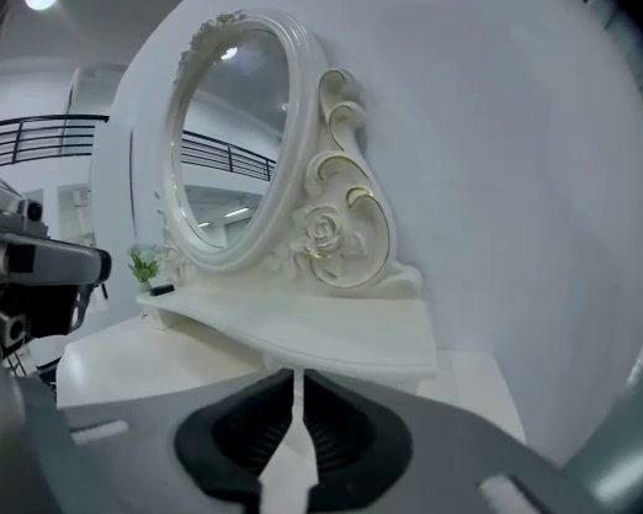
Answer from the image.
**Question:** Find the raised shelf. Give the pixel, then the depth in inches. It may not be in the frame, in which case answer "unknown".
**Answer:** (322, 327), 7.8 inches

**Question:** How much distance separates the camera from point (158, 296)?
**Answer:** 15.8 inches

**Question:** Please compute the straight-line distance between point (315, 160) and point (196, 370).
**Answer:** 15.0 inches

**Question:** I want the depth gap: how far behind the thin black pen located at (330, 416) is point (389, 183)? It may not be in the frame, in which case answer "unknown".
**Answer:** unknown

